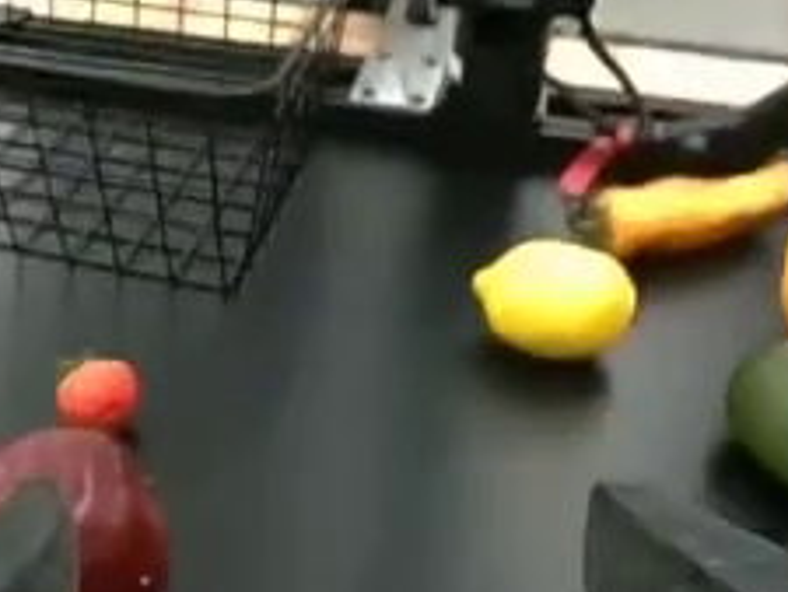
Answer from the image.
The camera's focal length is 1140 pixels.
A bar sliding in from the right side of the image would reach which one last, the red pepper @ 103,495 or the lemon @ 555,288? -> the red pepper
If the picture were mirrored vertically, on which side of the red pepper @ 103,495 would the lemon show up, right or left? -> right
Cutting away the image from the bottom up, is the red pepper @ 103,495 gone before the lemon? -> yes
